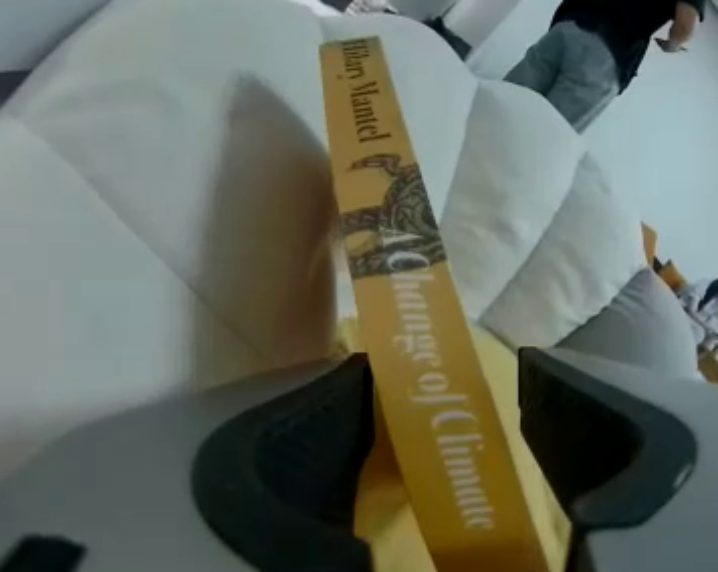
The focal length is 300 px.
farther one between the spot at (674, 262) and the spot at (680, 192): The spot at (674, 262).
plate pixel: Can't see any plate.
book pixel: (394, 303)
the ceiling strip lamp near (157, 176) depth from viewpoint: No ceiling strip lamp in view.
